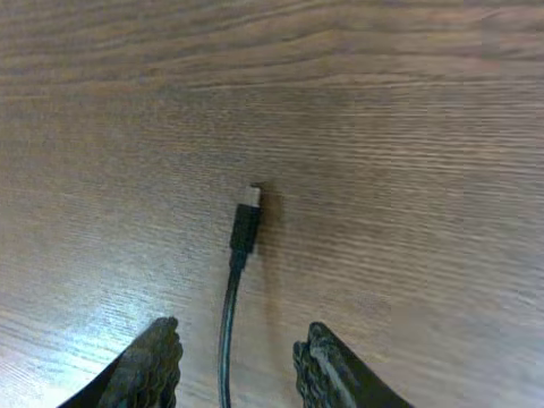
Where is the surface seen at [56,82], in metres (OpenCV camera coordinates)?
(-0.118, -0.067, 0.191)

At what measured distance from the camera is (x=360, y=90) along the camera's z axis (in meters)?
0.128

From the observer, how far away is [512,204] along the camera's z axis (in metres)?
0.115

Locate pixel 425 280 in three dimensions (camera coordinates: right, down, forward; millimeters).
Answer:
(51, 26, 127)

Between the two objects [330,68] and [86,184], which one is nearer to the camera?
[330,68]

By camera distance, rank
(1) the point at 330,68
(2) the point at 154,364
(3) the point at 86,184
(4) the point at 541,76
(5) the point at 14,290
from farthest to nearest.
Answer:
(5) the point at 14,290
(3) the point at 86,184
(1) the point at 330,68
(4) the point at 541,76
(2) the point at 154,364

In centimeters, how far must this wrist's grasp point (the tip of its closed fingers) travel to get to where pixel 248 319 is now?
6.4

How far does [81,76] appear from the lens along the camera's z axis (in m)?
0.182

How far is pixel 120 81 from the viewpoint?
172 millimetres

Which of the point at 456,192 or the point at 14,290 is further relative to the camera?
the point at 14,290

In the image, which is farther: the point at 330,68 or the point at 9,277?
the point at 9,277

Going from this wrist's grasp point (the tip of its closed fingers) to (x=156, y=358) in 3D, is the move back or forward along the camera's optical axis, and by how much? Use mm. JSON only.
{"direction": "back", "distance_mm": 20}

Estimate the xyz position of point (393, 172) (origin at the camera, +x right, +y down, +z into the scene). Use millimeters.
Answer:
(41, -10, 127)

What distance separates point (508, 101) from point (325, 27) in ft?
0.204

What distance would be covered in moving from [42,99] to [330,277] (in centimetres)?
18.4

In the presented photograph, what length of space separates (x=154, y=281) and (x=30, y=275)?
10.5cm

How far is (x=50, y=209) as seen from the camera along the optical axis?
20.4cm

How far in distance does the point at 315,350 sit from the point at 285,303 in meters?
0.066

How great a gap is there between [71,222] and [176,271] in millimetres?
76

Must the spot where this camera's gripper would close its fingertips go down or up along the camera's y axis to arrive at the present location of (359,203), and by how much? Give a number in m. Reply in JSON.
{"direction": "up", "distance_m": 0.035}

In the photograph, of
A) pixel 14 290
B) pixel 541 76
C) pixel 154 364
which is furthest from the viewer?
pixel 14 290

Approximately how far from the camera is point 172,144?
0.163 meters

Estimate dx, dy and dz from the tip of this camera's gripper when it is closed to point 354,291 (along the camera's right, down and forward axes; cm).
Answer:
(3.8, -0.2, 4.2)

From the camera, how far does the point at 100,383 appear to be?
0.193 feet

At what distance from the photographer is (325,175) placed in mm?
136

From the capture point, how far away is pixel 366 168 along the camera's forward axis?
130 mm

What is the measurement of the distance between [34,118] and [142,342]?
7.30 inches
